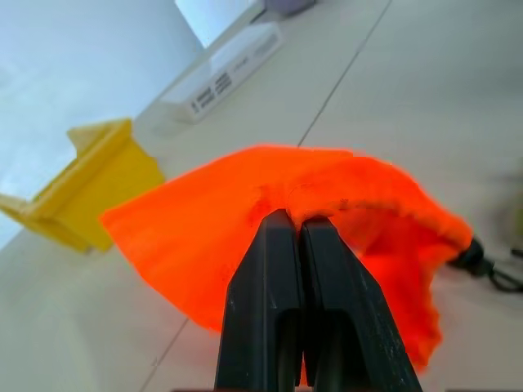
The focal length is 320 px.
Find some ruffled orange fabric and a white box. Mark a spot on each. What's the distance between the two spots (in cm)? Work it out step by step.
Ruffled orange fabric: pixel (335, 184), depth: about 9.7 cm
White box: pixel (213, 81), depth: about 42.9 cm
Gap in the image plane: about 17.4 cm
Depth gap = 42.9 - 9.7 = 33.2 cm
Total distance = sqrt(gap in the image plane^2 + depth gap^2) = sqrt(17.4^2 + 33.2^2) = 37.5 cm
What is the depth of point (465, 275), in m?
0.14
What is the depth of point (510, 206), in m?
0.15
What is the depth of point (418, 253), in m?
0.12
